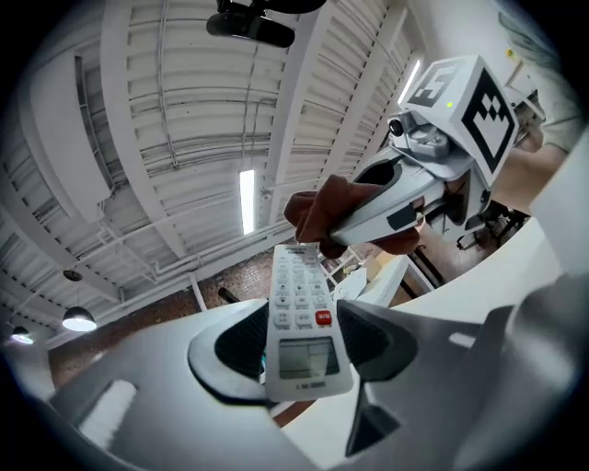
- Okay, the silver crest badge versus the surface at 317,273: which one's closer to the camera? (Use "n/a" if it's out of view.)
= n/a
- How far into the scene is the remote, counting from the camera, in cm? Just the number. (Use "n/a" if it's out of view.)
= 8.0
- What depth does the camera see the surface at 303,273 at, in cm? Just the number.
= 11.3
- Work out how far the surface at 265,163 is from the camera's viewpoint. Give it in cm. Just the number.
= 216.3
